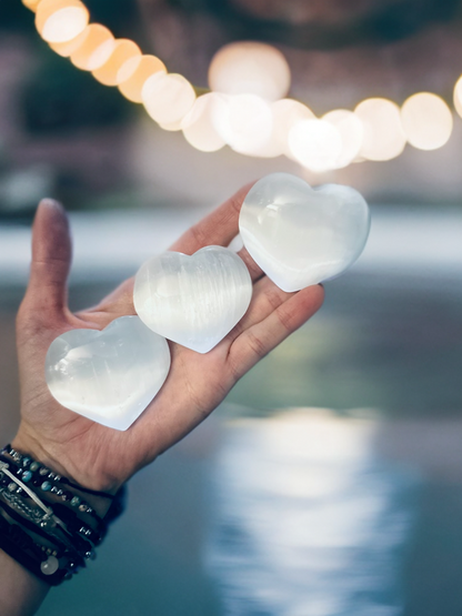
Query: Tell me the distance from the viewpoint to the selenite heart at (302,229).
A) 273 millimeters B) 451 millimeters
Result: B
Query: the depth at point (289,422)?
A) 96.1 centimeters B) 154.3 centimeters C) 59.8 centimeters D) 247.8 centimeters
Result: C
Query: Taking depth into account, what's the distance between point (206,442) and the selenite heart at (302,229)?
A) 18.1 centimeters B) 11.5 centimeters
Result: A
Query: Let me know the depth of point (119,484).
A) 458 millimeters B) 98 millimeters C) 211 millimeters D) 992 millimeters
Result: A
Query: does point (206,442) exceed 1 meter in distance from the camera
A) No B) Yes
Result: A
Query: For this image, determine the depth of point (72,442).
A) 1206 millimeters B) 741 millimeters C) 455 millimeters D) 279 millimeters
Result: C
